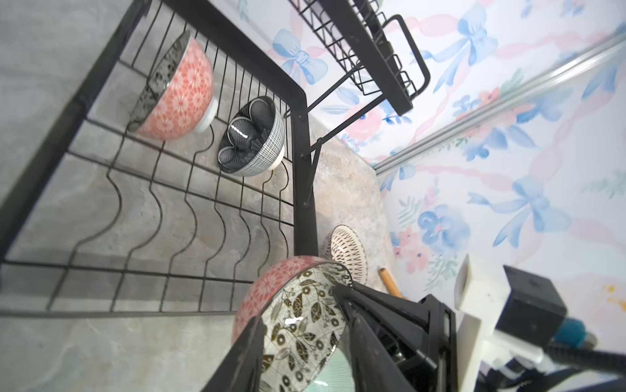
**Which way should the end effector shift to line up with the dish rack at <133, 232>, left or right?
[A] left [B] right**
[A]

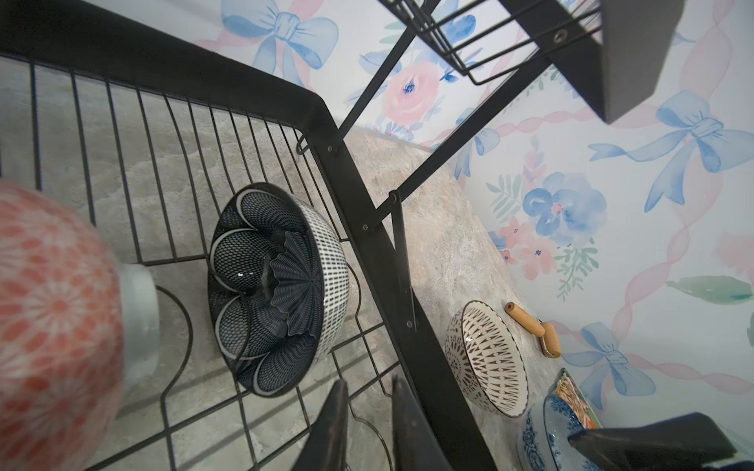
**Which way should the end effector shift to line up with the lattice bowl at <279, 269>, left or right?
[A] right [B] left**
[B]

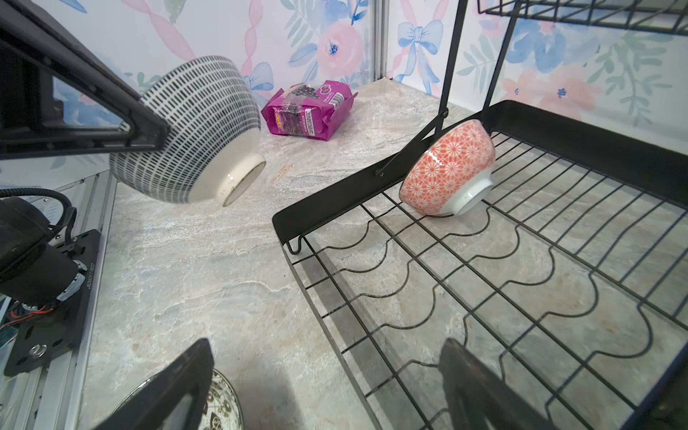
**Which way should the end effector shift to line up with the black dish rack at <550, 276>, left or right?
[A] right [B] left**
[A]

